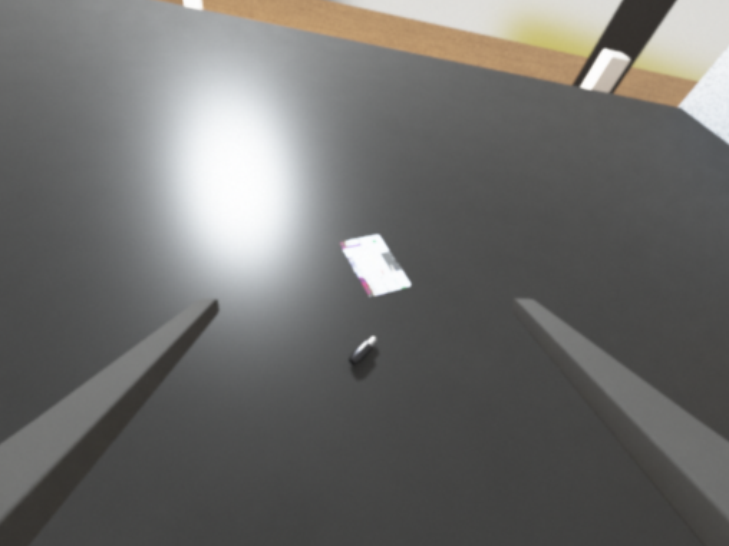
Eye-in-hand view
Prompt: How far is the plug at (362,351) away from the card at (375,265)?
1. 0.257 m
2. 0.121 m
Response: 2

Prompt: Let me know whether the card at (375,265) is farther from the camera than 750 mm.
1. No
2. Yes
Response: 1

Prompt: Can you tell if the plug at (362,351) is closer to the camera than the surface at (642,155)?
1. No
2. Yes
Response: 2

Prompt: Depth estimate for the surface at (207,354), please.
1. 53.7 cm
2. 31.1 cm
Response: 2

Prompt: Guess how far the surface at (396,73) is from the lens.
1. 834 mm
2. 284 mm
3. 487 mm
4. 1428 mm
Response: 1

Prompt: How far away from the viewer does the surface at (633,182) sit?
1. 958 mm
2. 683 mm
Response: 2

